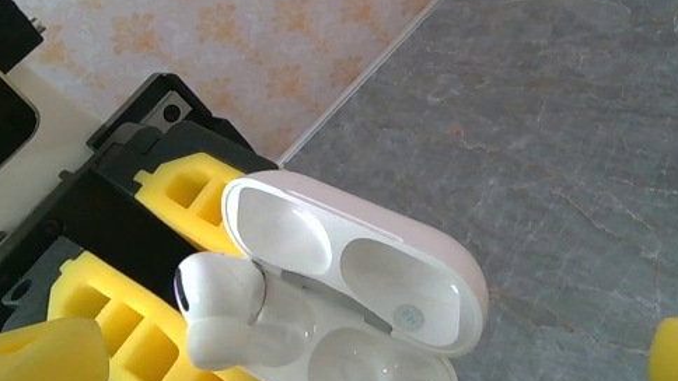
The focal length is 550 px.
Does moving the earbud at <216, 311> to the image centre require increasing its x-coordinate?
yes
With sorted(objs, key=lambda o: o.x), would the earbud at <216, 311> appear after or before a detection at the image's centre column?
before
